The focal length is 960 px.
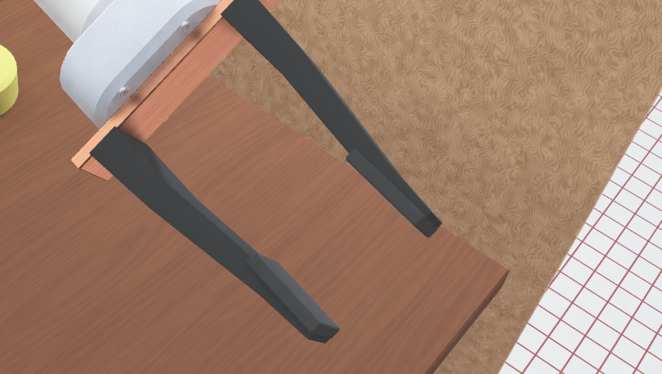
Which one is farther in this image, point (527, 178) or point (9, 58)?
point (527, 178)

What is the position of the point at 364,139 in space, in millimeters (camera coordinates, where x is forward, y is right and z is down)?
(336, 12, -16)

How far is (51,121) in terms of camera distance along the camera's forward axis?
2.856ft

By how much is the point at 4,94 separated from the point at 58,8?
1.637 feet

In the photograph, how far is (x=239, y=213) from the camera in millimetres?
837

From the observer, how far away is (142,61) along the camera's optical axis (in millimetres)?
360

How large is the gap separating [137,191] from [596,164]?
32.33 inches

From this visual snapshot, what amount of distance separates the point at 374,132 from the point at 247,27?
3.012ft

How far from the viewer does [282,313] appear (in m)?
0.331

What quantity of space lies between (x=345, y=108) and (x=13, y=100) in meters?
0.606

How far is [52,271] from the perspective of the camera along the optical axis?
29.93 inches

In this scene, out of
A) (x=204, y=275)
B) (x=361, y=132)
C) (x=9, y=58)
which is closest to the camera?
(x=361, y=132)

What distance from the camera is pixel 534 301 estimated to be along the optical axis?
1.262m

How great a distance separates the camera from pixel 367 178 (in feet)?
1.087

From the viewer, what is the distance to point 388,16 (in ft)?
3.782

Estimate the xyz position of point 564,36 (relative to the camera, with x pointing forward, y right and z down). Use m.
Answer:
(1.025, 0.248, -0.161)

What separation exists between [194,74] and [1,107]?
533mm

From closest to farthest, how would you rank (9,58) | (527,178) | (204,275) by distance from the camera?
(204,275) → (9,58) → (527,178)

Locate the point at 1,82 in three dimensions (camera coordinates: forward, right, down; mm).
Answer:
(844, -288, -92)

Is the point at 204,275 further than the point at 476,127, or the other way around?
the point at 476,127

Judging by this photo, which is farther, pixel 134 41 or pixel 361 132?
pixel 134 41

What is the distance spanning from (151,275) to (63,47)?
0.952 feet

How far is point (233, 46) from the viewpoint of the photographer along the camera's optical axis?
38.3cm
